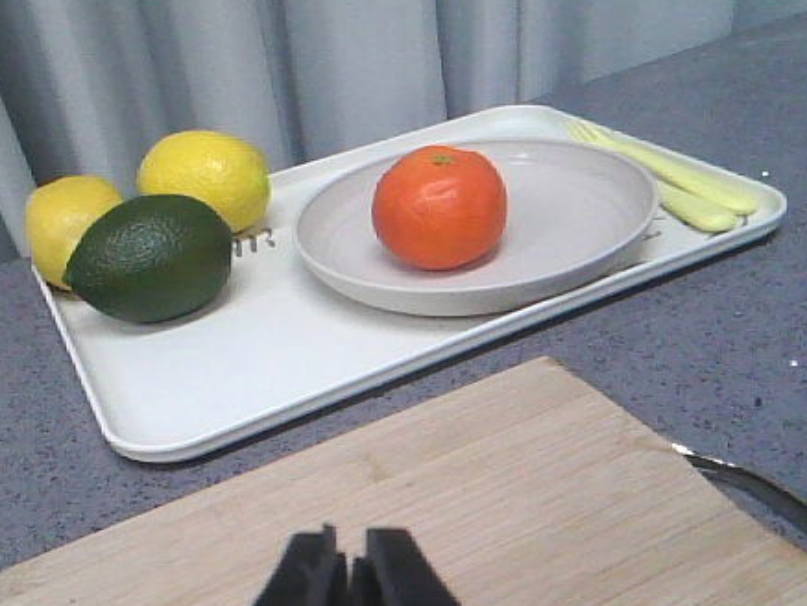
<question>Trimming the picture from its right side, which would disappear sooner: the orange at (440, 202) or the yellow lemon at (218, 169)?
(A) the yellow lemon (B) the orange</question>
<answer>(B) the orange</answer>
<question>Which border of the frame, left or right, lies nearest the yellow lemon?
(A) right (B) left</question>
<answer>(B) left</answer>
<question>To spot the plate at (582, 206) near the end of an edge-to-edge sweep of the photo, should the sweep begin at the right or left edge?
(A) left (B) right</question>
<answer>(A) left</answer>
